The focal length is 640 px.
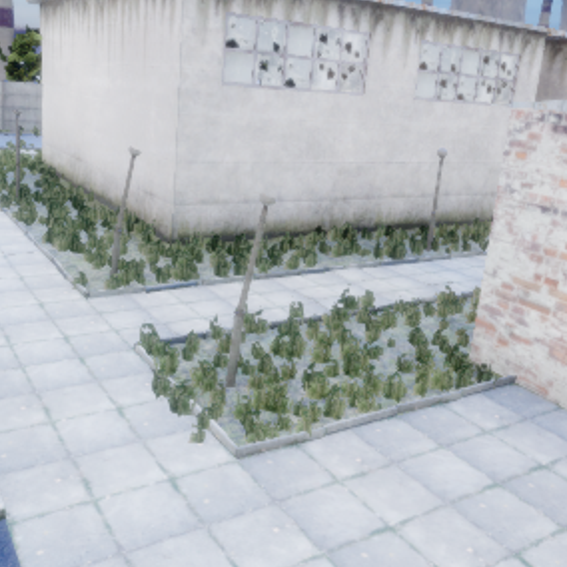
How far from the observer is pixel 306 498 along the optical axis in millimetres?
8365

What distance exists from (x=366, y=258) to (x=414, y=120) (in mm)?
6631

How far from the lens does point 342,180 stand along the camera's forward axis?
22441 mm

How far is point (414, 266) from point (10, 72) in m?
41.8

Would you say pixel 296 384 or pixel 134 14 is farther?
pixel 134 14

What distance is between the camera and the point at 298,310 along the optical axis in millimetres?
14096

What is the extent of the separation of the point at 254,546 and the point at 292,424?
8.31 feet

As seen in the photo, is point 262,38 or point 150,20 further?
point 262,38

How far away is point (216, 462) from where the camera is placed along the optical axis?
8912mm

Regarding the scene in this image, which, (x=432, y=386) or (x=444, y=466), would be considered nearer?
(x=444, y=466)

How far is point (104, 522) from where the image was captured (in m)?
7.56

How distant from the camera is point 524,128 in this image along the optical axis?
37.7ft

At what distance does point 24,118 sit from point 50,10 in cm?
1979

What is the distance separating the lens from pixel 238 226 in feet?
67.7

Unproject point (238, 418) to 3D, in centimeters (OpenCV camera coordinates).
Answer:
(-71, 204, 1005)

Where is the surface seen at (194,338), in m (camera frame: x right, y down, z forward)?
(-1.73, 1.01, 12.32)

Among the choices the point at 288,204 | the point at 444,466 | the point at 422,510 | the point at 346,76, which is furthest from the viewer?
the point at 346,76

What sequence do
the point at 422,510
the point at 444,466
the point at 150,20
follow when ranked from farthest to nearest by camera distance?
the point at 150,20
the point at 444,466
the point at 422,510

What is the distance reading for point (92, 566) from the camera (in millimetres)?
6901

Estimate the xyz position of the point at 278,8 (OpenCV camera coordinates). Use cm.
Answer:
(-18, -847, 1904)

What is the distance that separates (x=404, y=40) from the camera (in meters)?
22.1

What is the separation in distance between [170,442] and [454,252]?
1502 centimetres

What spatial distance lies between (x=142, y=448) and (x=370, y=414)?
3574 mm
